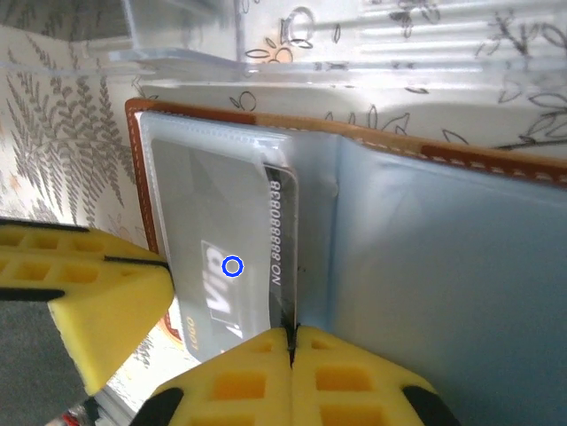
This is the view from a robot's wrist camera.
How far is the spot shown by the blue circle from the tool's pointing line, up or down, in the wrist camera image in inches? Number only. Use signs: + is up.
0.7
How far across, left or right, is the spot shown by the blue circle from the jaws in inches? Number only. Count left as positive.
0.6
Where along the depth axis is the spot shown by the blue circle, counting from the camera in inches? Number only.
3.8
